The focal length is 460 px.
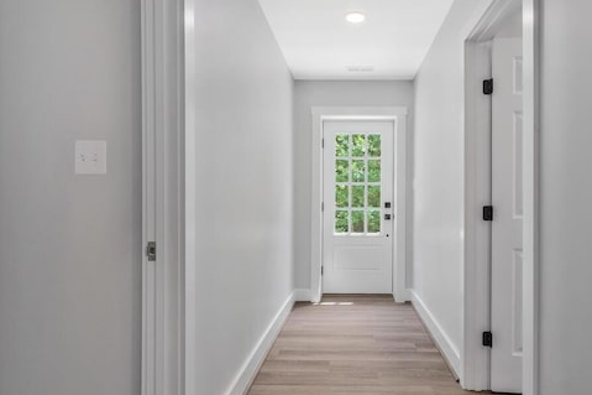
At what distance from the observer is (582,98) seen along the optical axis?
4.33ft

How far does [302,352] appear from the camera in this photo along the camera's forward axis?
11.2 feet

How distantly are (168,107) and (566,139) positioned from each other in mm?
1339

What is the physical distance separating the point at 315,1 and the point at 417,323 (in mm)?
2836

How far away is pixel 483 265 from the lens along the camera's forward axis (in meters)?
2.61

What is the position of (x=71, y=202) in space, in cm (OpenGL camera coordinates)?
(-82, -2, -179)

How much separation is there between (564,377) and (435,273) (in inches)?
88.8

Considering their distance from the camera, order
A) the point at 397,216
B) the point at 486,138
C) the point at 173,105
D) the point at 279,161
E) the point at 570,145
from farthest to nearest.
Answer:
1. the point at 397,216
2. the point at 279,161
3. the point at 486,138
4. the point at 173,105
5. the point at 570,145

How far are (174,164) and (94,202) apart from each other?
36cm

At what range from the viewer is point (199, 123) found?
1928 mm

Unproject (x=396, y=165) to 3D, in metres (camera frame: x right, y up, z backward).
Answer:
(1.12, 0.36, -5.09)

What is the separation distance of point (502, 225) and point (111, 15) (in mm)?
2190

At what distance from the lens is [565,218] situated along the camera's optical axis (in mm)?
1427

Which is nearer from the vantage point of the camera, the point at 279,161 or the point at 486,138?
the point at 486,138

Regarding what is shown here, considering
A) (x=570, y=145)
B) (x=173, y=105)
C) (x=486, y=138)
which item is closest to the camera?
(x=570, y=145)

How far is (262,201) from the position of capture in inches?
132

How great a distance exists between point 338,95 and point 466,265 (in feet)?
9.79

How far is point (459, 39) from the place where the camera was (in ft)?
9.43

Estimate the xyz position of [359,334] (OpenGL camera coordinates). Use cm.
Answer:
(53, -115, -382)

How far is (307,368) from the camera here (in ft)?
10.1

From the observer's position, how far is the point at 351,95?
16.9 feet

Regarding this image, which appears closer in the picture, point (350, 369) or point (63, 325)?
point (63, 325)

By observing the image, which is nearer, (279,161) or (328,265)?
(279,161)
